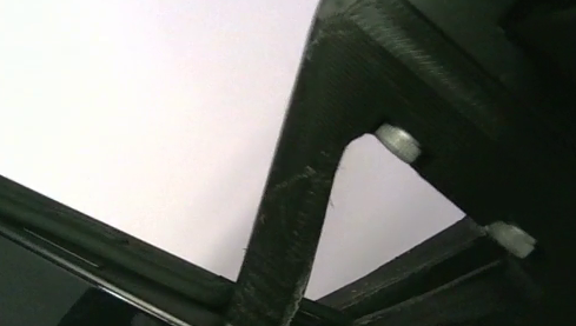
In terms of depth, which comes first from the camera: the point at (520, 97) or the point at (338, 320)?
From the camera's viewpoint, the closer of the point at (520, 97) and the point at (338, 320) is the point at (520, 97).

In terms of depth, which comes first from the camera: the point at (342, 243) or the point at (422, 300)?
From the camera's viewpoint, the closer of the point at (342, 243) and the point at (422, 300) is the point at (422, 300).

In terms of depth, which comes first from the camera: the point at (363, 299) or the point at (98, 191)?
From the camera's viewpoint, the closer of the point at (363, 299) and the point at (98, 191) is the point at (363, 299).

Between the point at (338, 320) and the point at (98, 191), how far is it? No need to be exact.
The real-world distance between the point at (98, 191) and the point at (338, 320) is approximately 338 mm.

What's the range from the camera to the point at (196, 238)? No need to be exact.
Seen from the camera, the point at (196, 238) lies at a depth of 425 mm.

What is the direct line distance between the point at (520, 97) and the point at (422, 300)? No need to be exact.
As the crow flies, the point at (520, 97) to the point at (422, 300) is 44 mm.

